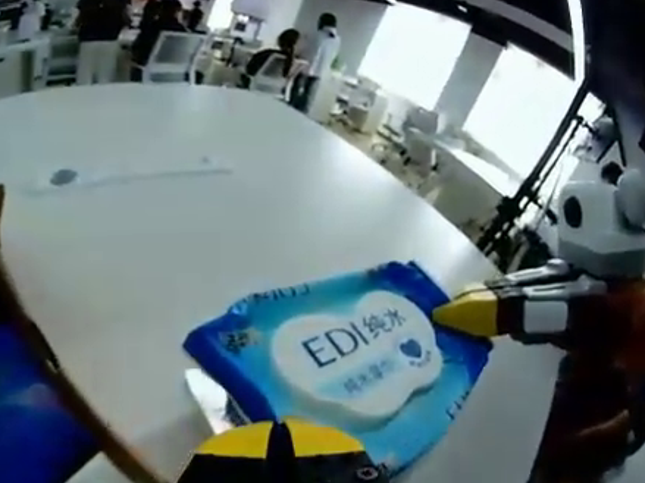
[request] Checking: how far is the surface at (304, 454) from my camera right now?
A) 7.6 cm B) 11.5 cm
[reply] A
[request] Please identify which of the surface at (276, 435) and the surface at (362, 216) is nearest the camera.
A) the surface at (276, 435) B) the surface at (362, 216)
[reply] A
[request] Range to the surface at (171, 439)?
A) 29.0 cm B) 14.8 cm C) 56.8 cm D) 111.5 cm
[reply] B
[request] Give the 3D distance separating the surface at (312, 417) and the surface at (370, 414).
A) 2.8 cm B) 4.0 cm
[reply] A
